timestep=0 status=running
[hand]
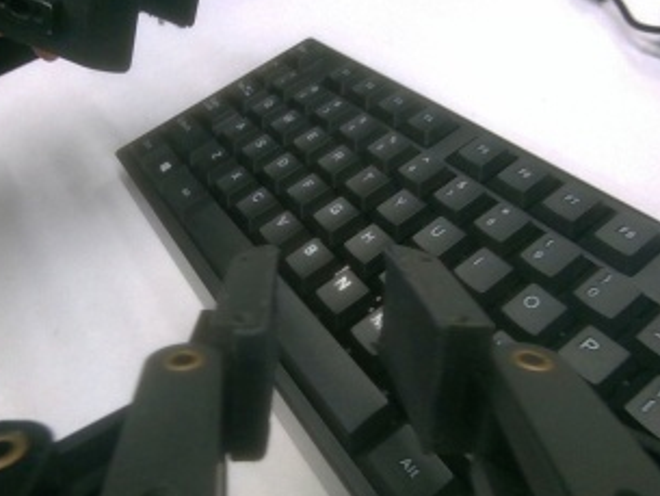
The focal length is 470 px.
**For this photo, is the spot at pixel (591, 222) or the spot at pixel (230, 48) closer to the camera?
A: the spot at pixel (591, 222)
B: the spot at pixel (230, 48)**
A

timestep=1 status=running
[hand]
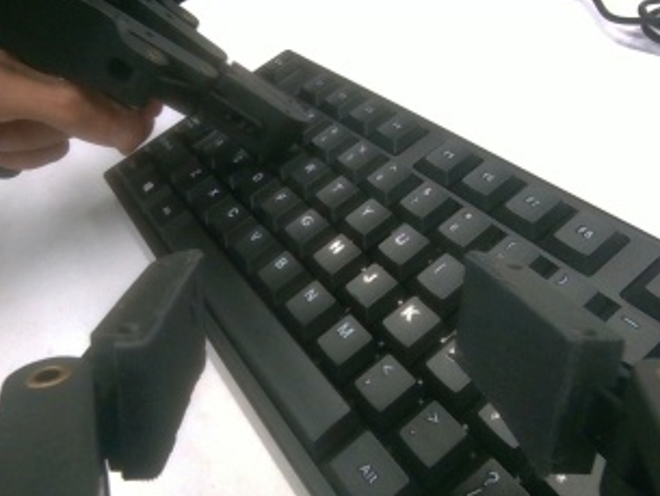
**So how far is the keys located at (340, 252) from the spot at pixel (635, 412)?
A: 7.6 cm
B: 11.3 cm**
B

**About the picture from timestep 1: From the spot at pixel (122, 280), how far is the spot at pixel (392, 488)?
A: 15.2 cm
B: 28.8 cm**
A

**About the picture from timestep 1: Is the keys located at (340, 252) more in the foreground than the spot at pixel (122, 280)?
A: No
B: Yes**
B

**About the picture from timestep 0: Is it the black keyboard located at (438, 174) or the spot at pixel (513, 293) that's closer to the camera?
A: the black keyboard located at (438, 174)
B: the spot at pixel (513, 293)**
B

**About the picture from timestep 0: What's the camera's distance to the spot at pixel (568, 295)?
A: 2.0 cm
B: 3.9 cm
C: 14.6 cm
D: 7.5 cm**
C

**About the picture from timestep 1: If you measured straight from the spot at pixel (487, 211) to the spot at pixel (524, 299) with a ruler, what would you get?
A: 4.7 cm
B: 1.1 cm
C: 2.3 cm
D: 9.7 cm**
D

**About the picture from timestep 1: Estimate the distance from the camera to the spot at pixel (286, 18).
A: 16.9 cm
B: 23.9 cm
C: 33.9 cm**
C

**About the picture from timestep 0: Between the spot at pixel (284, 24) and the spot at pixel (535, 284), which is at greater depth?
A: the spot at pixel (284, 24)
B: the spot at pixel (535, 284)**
A

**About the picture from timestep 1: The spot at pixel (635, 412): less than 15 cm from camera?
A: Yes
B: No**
A

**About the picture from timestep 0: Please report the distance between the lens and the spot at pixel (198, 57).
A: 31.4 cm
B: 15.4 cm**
A

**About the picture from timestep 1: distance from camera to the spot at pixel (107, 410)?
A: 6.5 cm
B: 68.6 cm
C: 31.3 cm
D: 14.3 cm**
A

